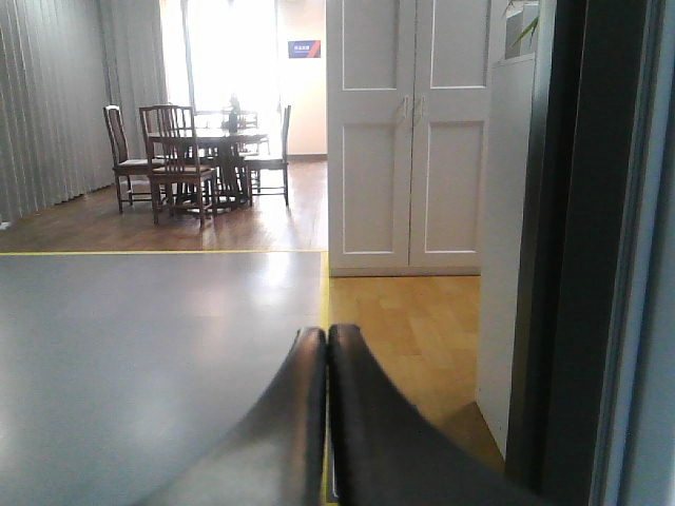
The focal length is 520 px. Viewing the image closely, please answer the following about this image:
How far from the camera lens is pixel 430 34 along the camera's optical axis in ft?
9.426

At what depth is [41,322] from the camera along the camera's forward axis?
2.681 m

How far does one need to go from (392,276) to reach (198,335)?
127.5 centimetres

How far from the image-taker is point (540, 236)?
1.280ft

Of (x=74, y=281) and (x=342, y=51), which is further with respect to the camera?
(x=74, y=281)

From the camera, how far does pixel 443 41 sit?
2875mm

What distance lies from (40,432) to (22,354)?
0.689 metres

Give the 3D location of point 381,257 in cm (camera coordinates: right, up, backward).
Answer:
(35.1, -17.3, -320.8)

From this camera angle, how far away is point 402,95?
2963 mm

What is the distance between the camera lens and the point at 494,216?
5.592 feet

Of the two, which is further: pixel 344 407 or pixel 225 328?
pixel 225 328

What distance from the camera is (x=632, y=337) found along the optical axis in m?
0.346

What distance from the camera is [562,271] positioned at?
36.4 centimetres

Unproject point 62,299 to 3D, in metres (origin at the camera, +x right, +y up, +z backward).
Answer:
(-1.476, -0.397, -2.970)

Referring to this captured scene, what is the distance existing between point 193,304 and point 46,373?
2.718 ft

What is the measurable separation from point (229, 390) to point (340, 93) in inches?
69.62

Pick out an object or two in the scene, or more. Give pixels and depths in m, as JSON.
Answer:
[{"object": "white panelled cabinet", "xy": [411, 138], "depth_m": 3.017}, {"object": "fridge", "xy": [559, 265], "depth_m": 0.375}]

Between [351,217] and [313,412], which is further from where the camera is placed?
[351,217]
